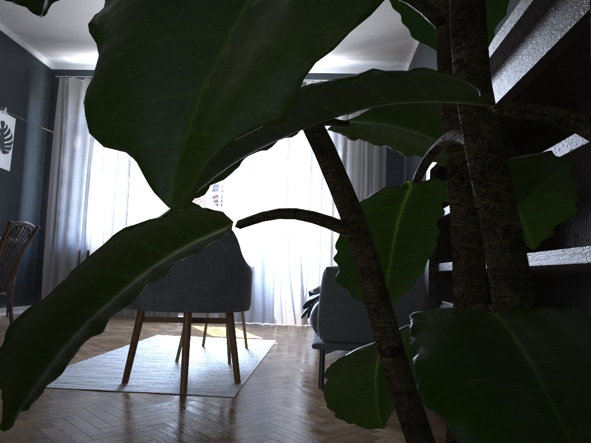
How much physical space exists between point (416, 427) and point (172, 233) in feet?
0.60

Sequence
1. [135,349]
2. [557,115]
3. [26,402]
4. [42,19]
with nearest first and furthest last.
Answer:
[557,115]
[26,402]
[135,349]
[42,19]

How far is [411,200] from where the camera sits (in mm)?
353

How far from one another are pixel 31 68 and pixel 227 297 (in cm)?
490

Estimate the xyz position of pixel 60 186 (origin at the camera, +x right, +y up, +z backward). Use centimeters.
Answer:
(-274, 51, -598)

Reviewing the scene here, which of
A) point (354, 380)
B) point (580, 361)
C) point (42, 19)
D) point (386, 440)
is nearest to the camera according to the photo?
point (580, 361)

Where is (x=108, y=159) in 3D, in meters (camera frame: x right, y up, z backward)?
(-2.19, 0.82, -5.98)

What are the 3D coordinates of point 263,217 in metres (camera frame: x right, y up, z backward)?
(-0.02, 0.01, -0.31)

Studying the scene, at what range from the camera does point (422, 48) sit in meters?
4.98

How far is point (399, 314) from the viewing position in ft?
7.84

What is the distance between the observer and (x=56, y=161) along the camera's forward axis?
5976mm

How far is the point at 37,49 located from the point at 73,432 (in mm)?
5454

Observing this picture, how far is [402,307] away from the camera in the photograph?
94.1 inches

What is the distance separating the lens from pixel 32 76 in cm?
588

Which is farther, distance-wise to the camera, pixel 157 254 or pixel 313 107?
pixel 157 254

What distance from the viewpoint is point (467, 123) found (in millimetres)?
245

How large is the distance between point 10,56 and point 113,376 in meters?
4.44

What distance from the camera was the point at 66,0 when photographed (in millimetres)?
4735

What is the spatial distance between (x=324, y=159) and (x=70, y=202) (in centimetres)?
621

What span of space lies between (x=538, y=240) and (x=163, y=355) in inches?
123

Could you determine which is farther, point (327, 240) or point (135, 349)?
point (327, 240)

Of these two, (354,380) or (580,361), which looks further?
(354,380)

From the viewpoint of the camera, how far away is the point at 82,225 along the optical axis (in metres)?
5.88
